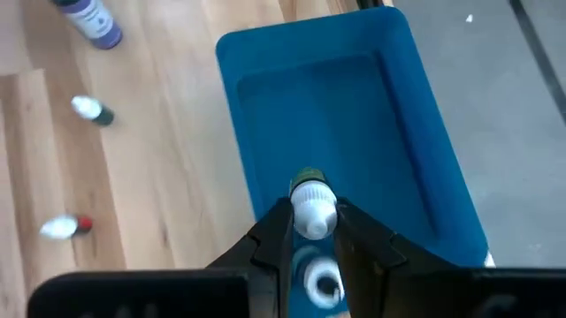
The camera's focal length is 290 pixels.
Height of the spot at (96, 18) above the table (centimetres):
4.5
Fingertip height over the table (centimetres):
19.0
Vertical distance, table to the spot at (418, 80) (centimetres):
5.7
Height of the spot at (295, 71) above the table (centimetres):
0.0
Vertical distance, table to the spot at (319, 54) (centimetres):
1.6
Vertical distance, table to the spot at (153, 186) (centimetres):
0.0
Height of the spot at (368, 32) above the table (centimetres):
4.0
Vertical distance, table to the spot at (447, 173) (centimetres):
5.1
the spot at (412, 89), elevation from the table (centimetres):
4.4
